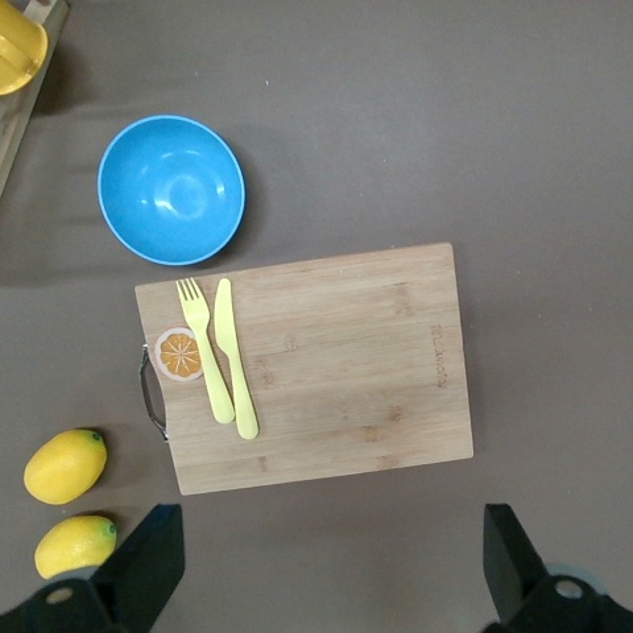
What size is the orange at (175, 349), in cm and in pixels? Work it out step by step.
True span: about 5.6 cm
Edges: (171, 329), (182, 381)
Apparent span = sqrt((182 - 171)^2 + (381 - 329)^2) = 53 px
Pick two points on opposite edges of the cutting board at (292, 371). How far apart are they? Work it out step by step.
True span: about 32.1 cm
Edges: (161, 389), (462, 349)
Apparent span = sqrt((462 - 161)^2 + (389 - 349)^2) = 304 px
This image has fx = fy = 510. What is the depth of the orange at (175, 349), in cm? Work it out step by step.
Depth = focal length * true span / apparent span = 510 * 5.6 / 53 = 53.9 cm
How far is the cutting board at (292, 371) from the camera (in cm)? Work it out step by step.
Depth = focal length * true span / apparent span = 510 * 32.1 / 304 = 53.9 cm
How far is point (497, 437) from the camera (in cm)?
57.2
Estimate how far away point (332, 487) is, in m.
0.58
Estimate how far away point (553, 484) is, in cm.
58.3
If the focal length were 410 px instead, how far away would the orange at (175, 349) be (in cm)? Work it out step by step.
Depth = focal length * true span / apparent span = 410 * 5.6 / 53 = 43.3 cm
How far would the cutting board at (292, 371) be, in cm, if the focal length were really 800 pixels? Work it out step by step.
Depth = focal length * true span / apparent span = 800 * 32.1 / 304 = 84.5 cm
